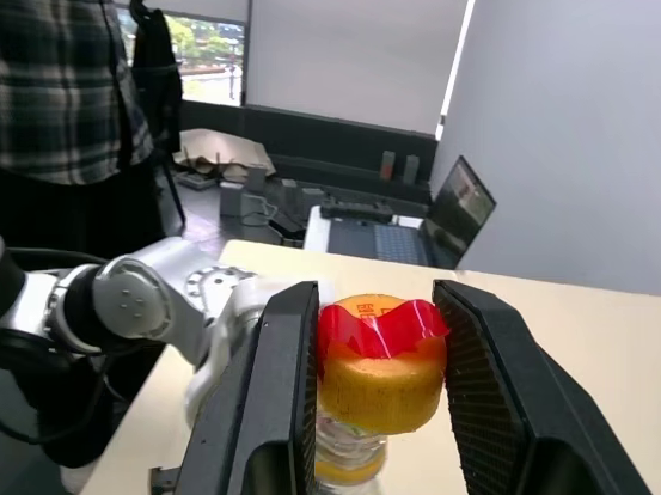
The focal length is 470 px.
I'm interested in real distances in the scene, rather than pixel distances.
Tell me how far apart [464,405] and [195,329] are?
241mm

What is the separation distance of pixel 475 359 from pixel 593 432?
2.0 cm

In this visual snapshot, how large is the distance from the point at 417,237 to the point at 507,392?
97.0 centimetres

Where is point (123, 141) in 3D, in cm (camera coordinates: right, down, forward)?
(-35.4, -18.1, 80.6)

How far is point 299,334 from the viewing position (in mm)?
77

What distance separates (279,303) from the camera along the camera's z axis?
8.8 centimetres

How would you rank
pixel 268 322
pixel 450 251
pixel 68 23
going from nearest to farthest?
pixel 268 322, pixel 68 23, pixel 450 251

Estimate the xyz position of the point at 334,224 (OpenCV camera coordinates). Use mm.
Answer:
(11, -49, 1023)

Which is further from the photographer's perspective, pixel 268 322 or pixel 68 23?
pixel 68 23

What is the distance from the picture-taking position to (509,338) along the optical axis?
0.07 meters

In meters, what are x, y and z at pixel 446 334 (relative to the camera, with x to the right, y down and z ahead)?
(0.023, 0.017, 0.090)

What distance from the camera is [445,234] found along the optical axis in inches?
37.10

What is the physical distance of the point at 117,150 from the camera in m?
0.80

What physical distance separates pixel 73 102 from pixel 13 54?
9.6 cm

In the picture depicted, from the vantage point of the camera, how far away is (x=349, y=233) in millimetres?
1002

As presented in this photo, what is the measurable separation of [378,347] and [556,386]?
0.106 ft

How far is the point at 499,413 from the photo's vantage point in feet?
0.22

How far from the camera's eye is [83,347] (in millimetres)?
337

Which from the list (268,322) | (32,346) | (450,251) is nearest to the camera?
(268,322)

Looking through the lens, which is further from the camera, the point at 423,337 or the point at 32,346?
the point at 32,346

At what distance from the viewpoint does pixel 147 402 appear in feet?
1.40

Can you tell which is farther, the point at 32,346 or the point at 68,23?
the point at 68,23

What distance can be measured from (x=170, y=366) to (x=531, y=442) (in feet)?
1.54
